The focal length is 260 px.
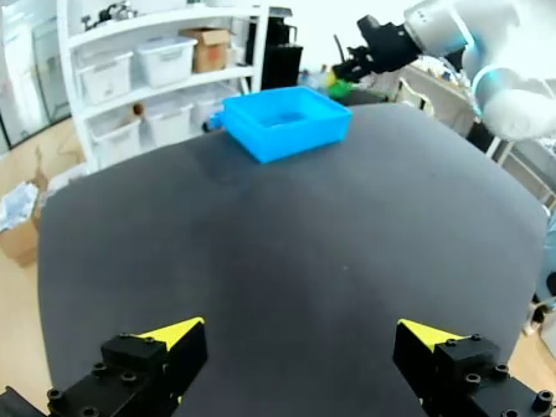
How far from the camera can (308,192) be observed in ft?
1.39

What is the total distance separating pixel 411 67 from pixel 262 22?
1.65 m

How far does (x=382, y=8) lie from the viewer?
6.966 feet

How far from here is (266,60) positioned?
162.9 cm

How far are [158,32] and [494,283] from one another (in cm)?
204.4

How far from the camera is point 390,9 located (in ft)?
7.10

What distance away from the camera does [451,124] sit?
2.56m

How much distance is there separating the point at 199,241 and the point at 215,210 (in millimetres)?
60

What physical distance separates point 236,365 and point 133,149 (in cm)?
153.8

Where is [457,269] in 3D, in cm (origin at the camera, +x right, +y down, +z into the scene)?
(28.2, 9.4, 33.5)

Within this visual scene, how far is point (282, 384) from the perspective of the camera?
0.22 metres

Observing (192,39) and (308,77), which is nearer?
(192,39)

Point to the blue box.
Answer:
(289, 122)

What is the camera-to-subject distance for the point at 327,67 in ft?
7.57

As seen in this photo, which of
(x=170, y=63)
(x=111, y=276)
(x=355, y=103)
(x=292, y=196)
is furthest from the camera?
(x=355, y=103)

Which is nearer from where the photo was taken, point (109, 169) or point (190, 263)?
point (190, 263)

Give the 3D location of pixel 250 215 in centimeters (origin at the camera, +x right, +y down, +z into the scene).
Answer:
(-4.0, 1.0, 37.5)

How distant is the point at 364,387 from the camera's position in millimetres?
215
